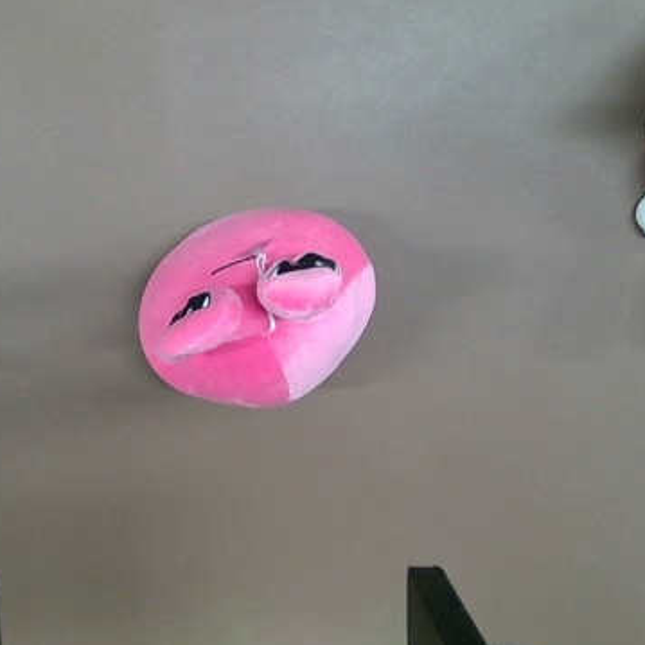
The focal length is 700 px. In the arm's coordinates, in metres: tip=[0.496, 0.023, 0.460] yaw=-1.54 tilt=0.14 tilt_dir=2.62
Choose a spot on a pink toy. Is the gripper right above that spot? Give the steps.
Pink toy: at (256, 308)
Going straight down, the gripper lands at: (261, 312)
Error right in the image ≈ -0.004 m
Error up in the image ≈ 0.003 m
Image right, in the arm's axes = (cos(yaw), sin(yaw)) = (cos(-1.54), sin(-1.54)) = (0.031, -1.000)
Image up, in the arm's axes = (-sin(yaw), cos(yaw)) = (1.000, 0.031)
Move = error right × image right + error up × image up = -0.004 × (0.031, -1.000) + 0.003 × (1.000, 0.031) = (0.003, 0.004) m
Goal = tip + move = (0.496, 0.023) + (0.003, 0.004) = (0.499, 0.027) m
Distance to move = √(0.003² + 0.004²) = 0.005 m
Lined up (within 0.02 m)? 0.005 < 0.02, so yes
